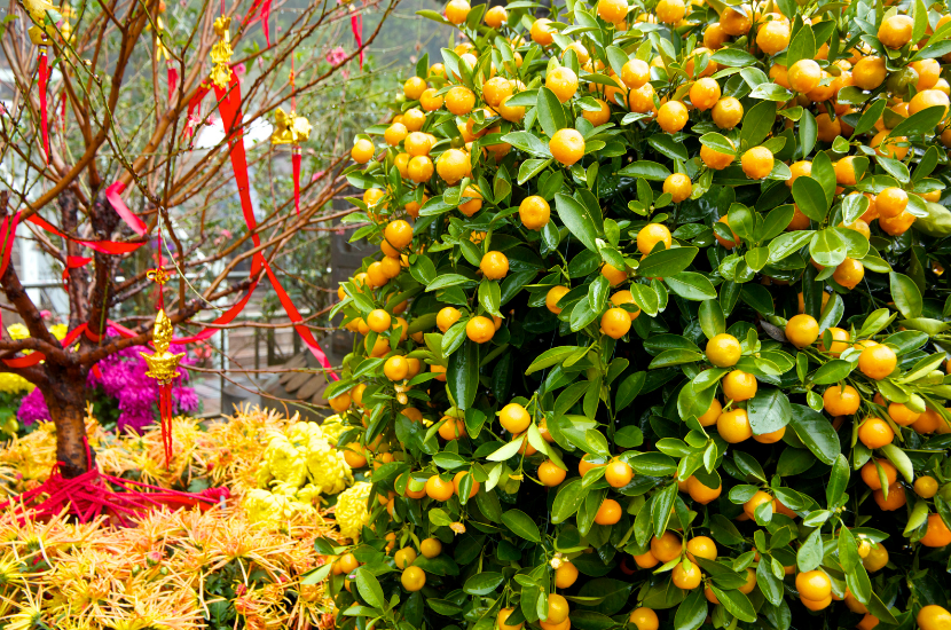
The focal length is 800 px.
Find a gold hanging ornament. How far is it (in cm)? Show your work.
Pixel: (164, 364)
Edges: (159, 266), (166, 465)
Span in pixels = √((166 - 159)² + (465 - 266)²) = 199 px
Physical span ≈ 26.6 cm
Distance = focal length · physical span / span in pixels = 800 · 26.6 / 199 = 106.9 cm
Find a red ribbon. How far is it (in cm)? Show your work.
Pixel: (249, 211)
Edges: (217, 87), (333, 378)
Span in pixels = √((333 - 217)² + (378 - 87)²) = 313 px
Physical span ≈ 43.4 cm
Distance = focal length · physical span / span in pixels = 800 · 43.4 / 313 = 110.9 cm
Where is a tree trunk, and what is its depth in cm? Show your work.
Pixel: (69, 418)
Edges: (62, 368), (76, 475)
Span in pixels = √((76 - 62)² + (475 - 368)²) = 108 px
Physical span ≈ 16.5 cm
Distance = focal length · physical span / span in pixels = 800 · 16.5 / 108 = 122.2 cm
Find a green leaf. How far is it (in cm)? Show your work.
Pixel: (463, 375)
Edges: (461, 408), (466, 341)
Span in pixels = √((466 - 461)² + (408 - 341)²) = 67 px
Physical span ≈ 6.2 cm
Distance = focal length · physical span / span in pixels = 800 · 6.2 / 67 = 74.0 cm
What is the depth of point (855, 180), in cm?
70.9
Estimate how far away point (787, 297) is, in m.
0.749
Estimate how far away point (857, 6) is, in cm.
73.4
